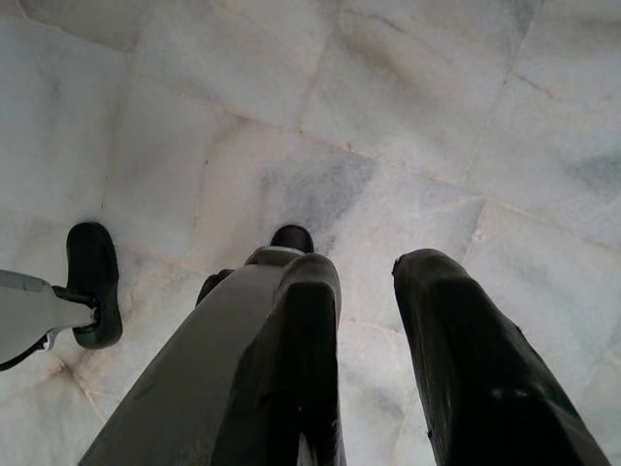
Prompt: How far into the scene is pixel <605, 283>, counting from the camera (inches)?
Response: It's 25.0 in away.

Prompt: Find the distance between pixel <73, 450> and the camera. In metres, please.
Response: 0.664 m.

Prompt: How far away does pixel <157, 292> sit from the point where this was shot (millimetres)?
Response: It's roughly 638 mm from the lens.

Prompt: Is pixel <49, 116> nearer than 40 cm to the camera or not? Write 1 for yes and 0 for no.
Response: 0

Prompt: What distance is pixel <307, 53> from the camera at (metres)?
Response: I'd estimate 0.613 m.

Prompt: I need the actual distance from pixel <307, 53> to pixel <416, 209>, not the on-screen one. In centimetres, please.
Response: approx 30.0 cm

